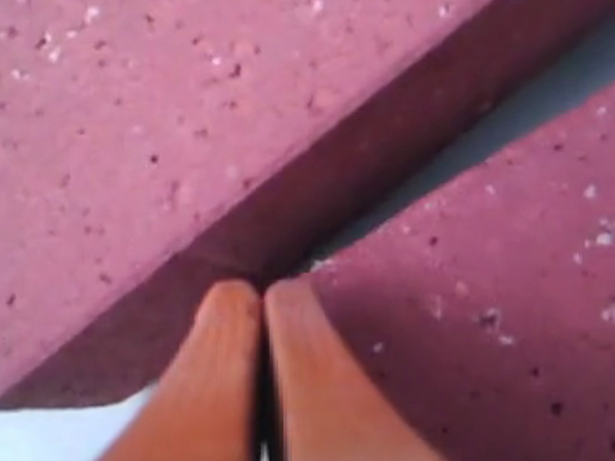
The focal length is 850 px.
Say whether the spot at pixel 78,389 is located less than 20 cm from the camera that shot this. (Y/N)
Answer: Y.
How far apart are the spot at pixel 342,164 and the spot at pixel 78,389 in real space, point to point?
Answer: It comes to 5.6 cm.
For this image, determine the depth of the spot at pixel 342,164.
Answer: Roughly 13.6 cm.
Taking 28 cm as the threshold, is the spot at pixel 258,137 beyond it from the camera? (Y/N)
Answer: N.
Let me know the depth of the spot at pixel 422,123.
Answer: 14.4 cm.
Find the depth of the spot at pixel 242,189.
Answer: 12.3 cm, roughly.
